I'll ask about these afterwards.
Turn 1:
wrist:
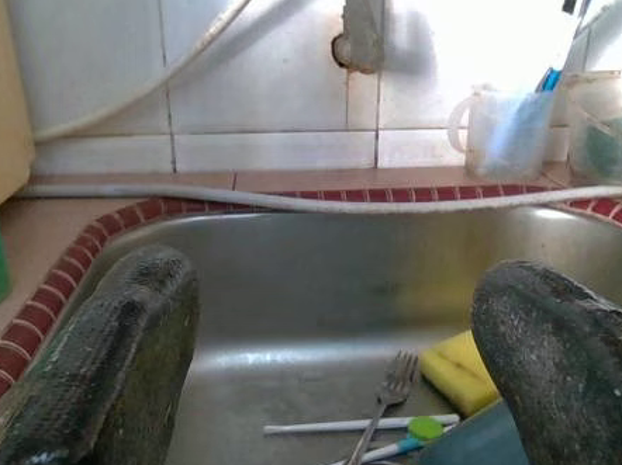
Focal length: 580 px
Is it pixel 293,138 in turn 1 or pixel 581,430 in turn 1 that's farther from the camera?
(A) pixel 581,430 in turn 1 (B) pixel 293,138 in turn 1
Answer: B
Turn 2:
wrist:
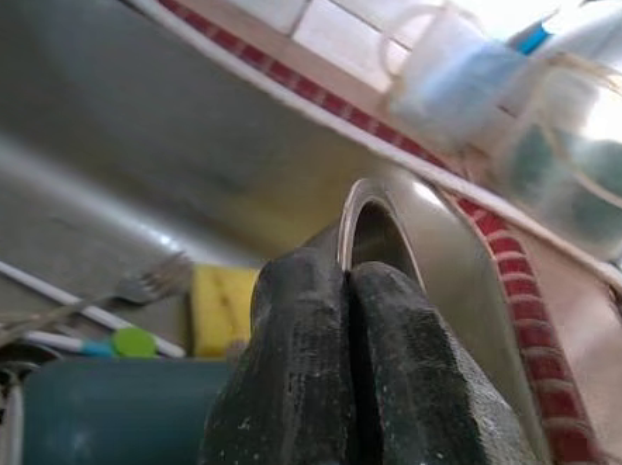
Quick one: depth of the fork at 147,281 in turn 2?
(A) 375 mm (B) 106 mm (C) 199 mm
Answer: A
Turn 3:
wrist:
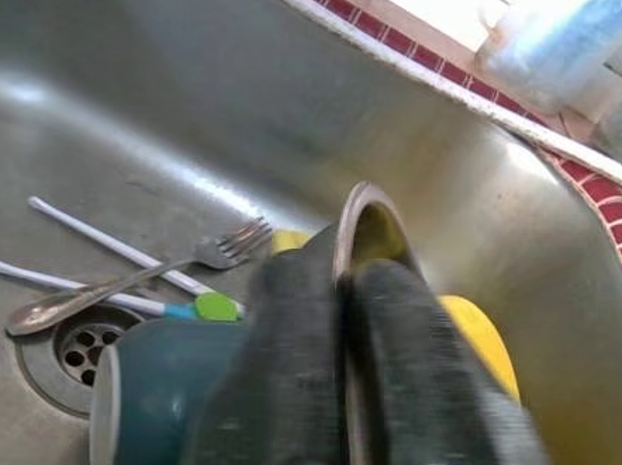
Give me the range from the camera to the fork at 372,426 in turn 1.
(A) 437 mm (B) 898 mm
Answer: A
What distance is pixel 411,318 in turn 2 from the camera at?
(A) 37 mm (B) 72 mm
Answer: B
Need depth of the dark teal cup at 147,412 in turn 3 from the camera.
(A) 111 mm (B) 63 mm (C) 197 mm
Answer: C
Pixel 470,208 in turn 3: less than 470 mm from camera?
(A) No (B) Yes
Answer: B
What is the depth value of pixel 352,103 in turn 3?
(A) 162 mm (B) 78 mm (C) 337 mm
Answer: C
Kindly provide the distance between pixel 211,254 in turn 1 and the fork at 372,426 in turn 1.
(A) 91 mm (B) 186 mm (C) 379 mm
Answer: B
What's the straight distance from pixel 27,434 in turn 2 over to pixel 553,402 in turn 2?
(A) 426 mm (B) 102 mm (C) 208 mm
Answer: C
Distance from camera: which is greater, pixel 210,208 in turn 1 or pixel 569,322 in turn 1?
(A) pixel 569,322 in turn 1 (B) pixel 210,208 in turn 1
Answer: B
